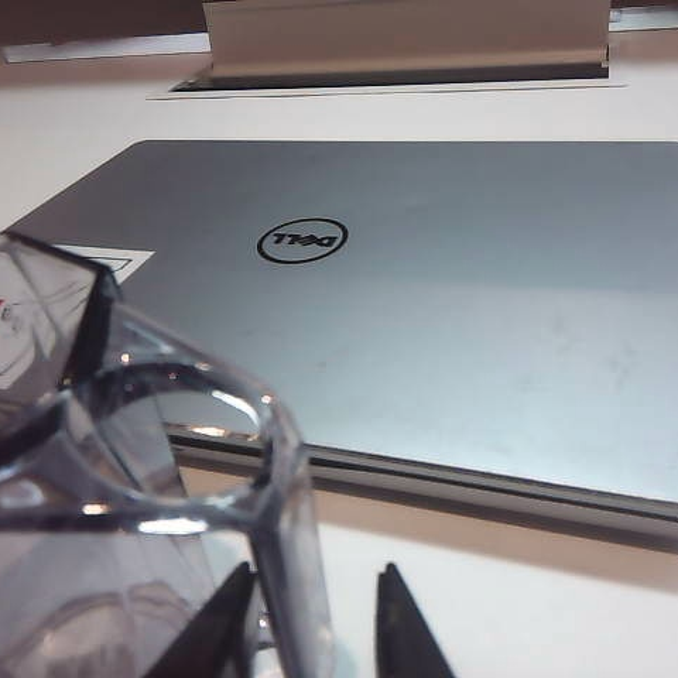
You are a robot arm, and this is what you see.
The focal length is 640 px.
In this frame rotated by 180 degrees, is the round lid logo seen at (301, 240) to the right or left of the laptop seen at (479, 321)?
right
If you had to nudge the laptop seen at (479, 321) out of the gripper's reach, which direction, left or right, in the camera frame would you nudge it?
right
